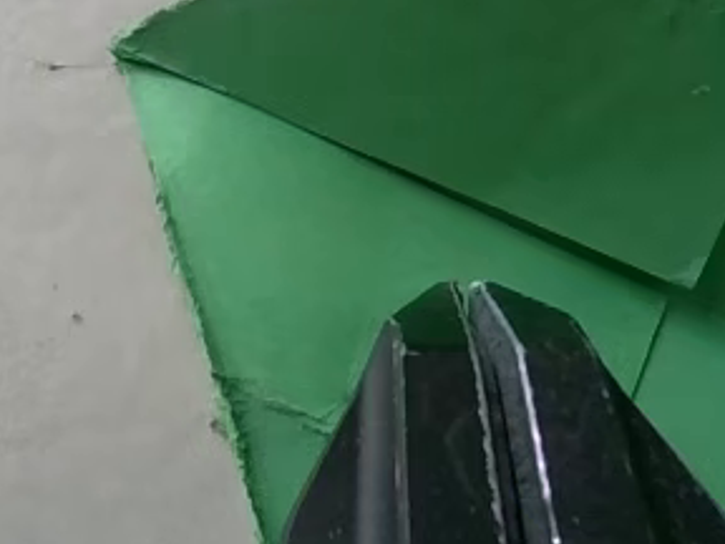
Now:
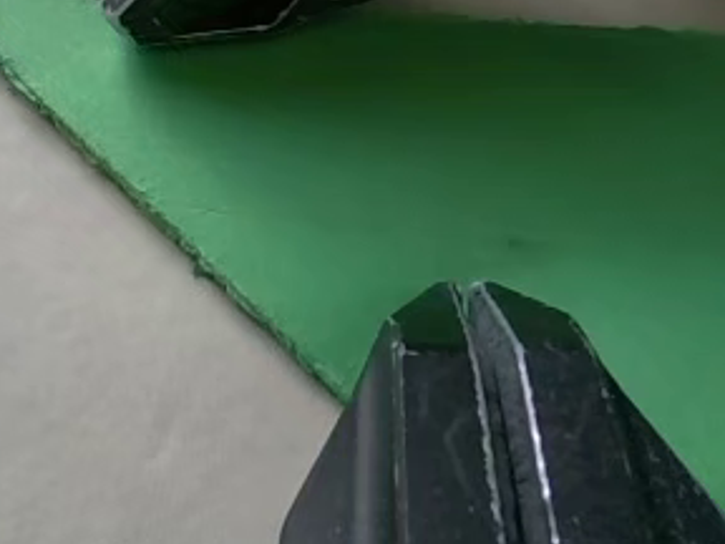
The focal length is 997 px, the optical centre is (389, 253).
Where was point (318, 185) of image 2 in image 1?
hidden
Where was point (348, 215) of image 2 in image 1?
hidden
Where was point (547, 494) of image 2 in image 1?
on the gripper
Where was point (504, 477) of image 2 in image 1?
on the gripper
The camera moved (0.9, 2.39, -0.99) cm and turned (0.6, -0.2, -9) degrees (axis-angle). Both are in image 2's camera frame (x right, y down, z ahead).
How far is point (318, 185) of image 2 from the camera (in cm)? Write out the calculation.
Same point in image 1: hidden, so can't triangulate
Depth ~ 10.9 cm
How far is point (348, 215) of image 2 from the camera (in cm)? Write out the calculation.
Same point in image 1: hidden, so can't triangulate
Depth ~ 10.8 cm
